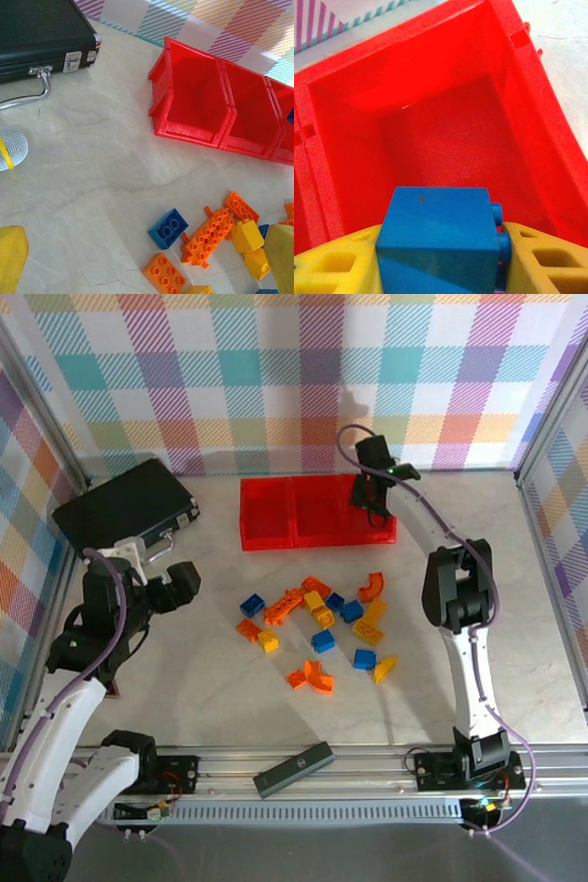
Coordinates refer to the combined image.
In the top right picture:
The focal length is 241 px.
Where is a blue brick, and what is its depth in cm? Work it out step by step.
Location: (434, 236)
Edges: (377, 240), (510, 240)
Size in pixels = 510 - 377 = 133 px
Physical size ≈ 4.2 cm
Depth = focal length × physical size / size in pixels = 241 × 4.2 / 133 = 7.6 cm
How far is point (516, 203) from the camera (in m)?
0.167
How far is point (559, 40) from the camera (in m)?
0.180
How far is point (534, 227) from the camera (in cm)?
16.4
